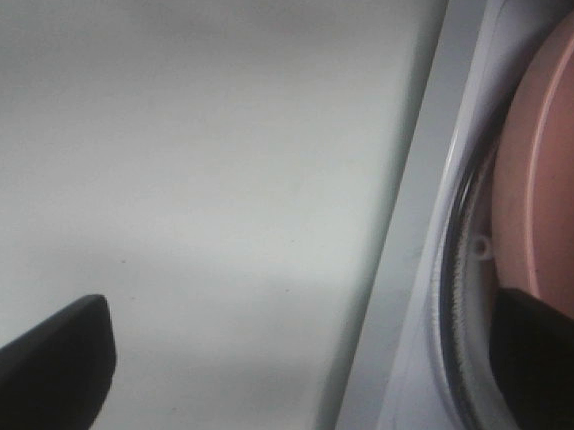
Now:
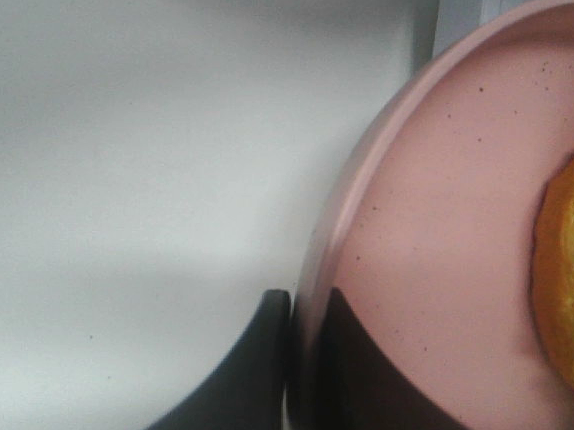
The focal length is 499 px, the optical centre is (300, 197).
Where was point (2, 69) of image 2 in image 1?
[80, 6]
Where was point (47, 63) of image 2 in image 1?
[119, 9]
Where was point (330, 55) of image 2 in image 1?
[350, 51]
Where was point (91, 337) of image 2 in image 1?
[115, 251]
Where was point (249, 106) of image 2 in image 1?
[278, 81]
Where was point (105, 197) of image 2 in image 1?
[147, 134]
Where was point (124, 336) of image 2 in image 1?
[143, 255]
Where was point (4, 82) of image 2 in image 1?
[80, 17]
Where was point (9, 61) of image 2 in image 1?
[87, 0]
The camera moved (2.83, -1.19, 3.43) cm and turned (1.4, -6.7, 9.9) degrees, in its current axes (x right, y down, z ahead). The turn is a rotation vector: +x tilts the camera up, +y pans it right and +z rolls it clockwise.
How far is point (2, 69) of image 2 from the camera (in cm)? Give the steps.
Match in image 1: (80, 6)
Lens distortion: small
Without the rotation = (80, 6) rotated by (-1.4, 6.7, -9.9) degrees = (121, 62)
Disparity in x = 121 − 2 = 119 px
Pixels from centre = 121 − 300 = -179 px
Depth = (focal length × move right − pixels from centre × move ahead) ÷ disparity = (499 × 2.83 − (-179) × 3.43) ÷ 119 = (1412.17 − (-613.97)) ÷ 119 = 2026.14 ÷ 119 = 17.0 cm
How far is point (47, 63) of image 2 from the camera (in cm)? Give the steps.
Match in image 1: (119, 9)
Lens distortion: small
Without the rotation = (119, 9) rotated by (-1.4, 6.7, -9.9) degrees = (157, 57)
Disparity in x = 157 − 47 = 110 px
Pixels from centre = 157 − 300 = -143 px
Depth = (focal length × move right − pixels from centre × move ahead) ÷ disparity = (499 × 2.83 − (-143) × 3.43) ÷ 110 = (1412.17 − (-490.49)) ÷ 110 = 1902.66 ÷ 110 = 17.3 cm
